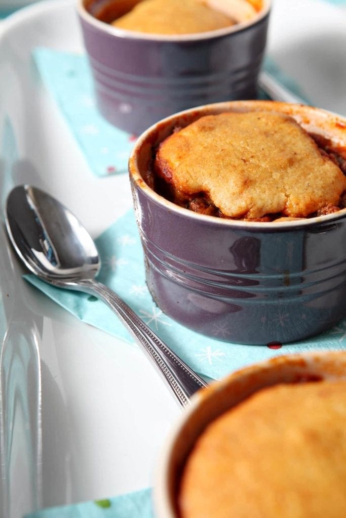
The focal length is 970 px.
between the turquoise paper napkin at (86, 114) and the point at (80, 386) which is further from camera The turquoise paper napkin at (86, 114).
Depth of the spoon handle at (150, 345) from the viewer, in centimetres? 35.7 centimeters.
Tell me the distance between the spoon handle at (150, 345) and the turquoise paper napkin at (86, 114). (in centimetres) 20.7 centimeters.
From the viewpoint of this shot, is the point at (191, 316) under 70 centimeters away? Yes.
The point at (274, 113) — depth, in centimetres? 39.9 centimeters.
